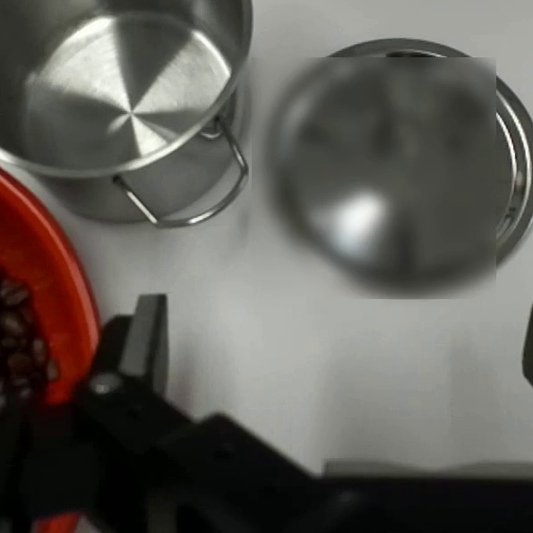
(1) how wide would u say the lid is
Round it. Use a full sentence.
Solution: The real-world width of the lid is close to 9 cm.
